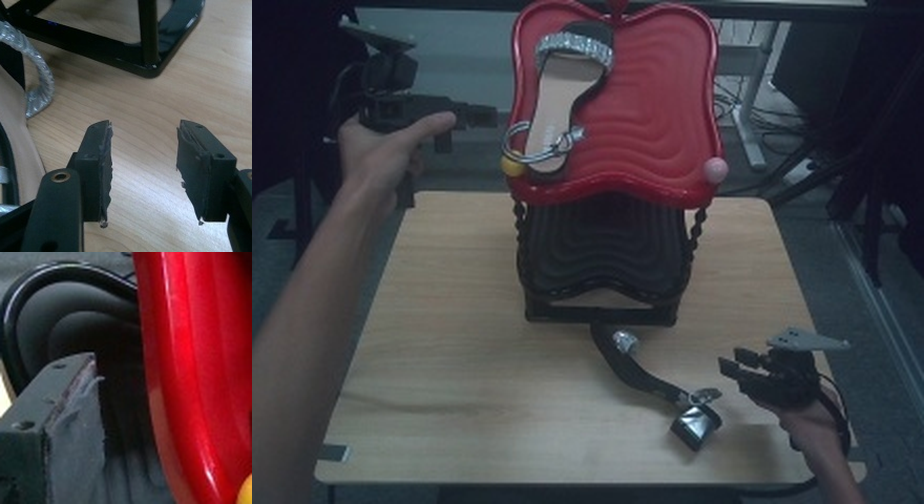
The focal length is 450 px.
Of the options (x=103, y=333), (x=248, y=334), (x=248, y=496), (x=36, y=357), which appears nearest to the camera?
(x=248, y=496)

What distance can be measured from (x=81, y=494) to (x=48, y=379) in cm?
2.5

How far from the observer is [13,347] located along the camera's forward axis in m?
0.330

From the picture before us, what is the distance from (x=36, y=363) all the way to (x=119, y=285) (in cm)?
9.9

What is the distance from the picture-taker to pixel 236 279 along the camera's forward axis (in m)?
0.184

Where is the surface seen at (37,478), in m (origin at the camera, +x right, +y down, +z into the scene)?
(-0.015, 0.017, 0.079)

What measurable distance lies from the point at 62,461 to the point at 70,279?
29.0cm

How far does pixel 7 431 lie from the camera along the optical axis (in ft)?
0.254

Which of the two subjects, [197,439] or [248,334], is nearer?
[197,439]

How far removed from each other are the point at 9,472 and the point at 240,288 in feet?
0.447

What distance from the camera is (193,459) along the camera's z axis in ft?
0.502

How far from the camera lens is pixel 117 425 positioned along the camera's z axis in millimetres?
388

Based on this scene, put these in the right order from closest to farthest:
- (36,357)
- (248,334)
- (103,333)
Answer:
1. (248,334)
2. (36,357)
3. (103,333)

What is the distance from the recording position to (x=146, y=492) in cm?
38.4

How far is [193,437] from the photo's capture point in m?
0.153

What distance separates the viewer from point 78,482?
94 mm

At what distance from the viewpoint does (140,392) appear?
0.405m

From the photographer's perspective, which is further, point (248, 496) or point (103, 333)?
point (103, 333)

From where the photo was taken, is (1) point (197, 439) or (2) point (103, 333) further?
(2) point (103, 333)

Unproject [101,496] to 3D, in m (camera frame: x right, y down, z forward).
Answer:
(-0.019, 0.097, 0.366)

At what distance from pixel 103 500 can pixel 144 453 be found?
0.183ft

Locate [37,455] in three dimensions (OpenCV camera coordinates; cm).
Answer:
(-1.4, 1.3, 7.7)

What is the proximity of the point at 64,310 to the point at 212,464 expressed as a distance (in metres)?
0.231
